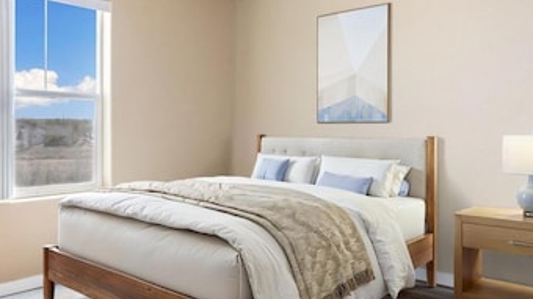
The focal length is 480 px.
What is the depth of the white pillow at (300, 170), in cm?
394.0
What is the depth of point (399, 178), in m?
3.562
